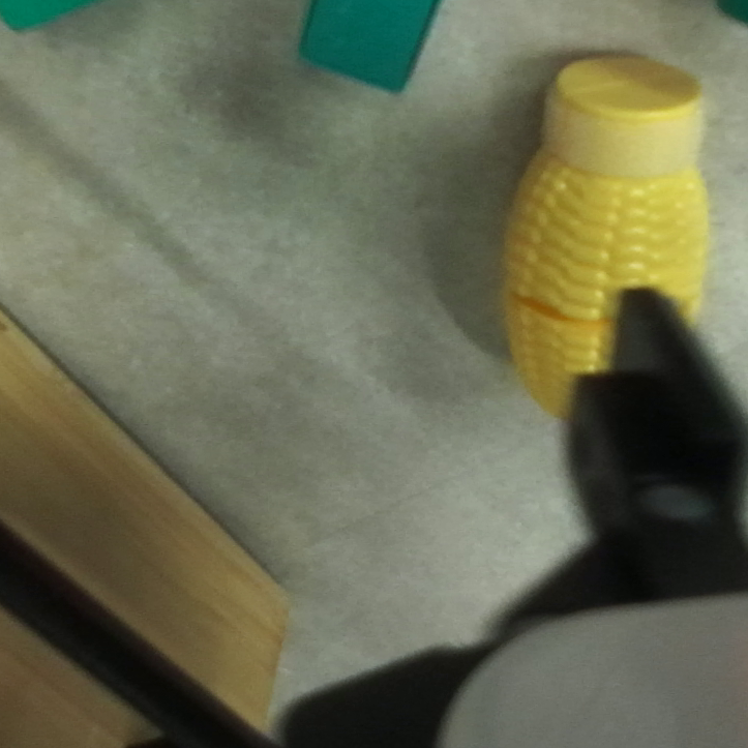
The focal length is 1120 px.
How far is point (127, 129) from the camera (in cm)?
23.9
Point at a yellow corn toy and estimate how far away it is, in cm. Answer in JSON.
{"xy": [610, 214], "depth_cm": 19.7}
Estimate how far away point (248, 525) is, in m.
0.321
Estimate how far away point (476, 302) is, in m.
0.255
